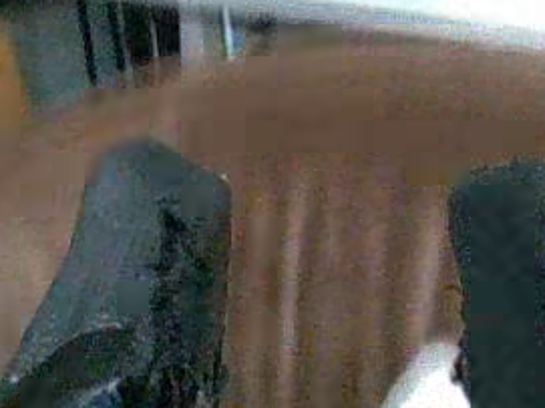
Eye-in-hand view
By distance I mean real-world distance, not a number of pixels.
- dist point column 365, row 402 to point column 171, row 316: 54.9 cm
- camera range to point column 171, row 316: 6.8 cm
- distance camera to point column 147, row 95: 69.4 cm
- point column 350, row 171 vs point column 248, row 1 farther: point column 248, row 1
